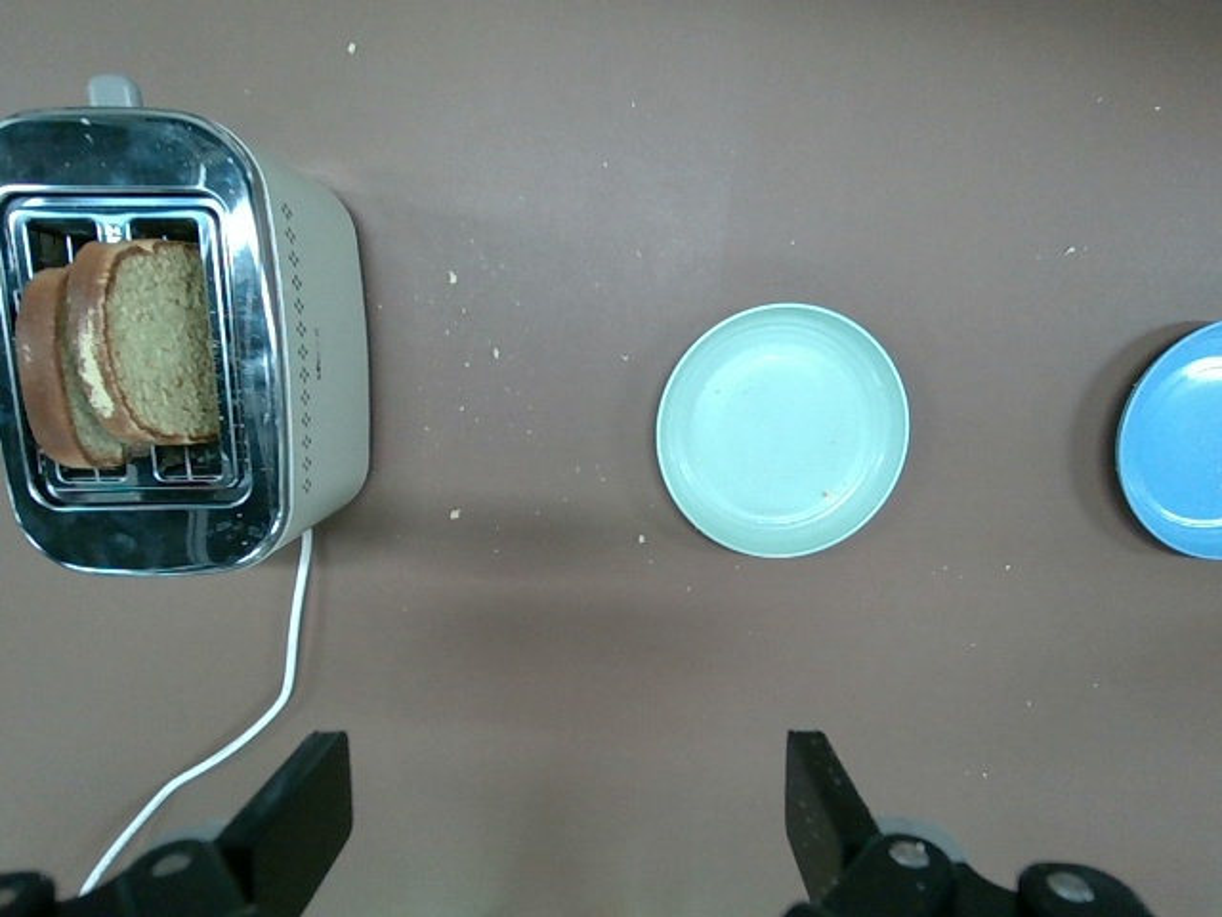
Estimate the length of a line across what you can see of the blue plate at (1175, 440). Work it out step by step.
True size ≈ 16.3 cm
Opposite edges: (1168, 346), (1168, 547)
Size in the image = 547 − 346 = 201 px
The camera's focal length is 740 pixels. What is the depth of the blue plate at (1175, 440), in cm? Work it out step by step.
Depth = focal length × true size / size in the image = 740 × 16.3 / 201 = 60.0 cm
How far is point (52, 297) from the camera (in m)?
0.35
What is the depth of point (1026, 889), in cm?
9.6
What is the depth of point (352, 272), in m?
0.53
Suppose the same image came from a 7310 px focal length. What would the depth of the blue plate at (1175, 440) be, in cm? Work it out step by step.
Depth = focal length × true size / size in the image = 7310 × 16.3 / 201 = 592.8 cm
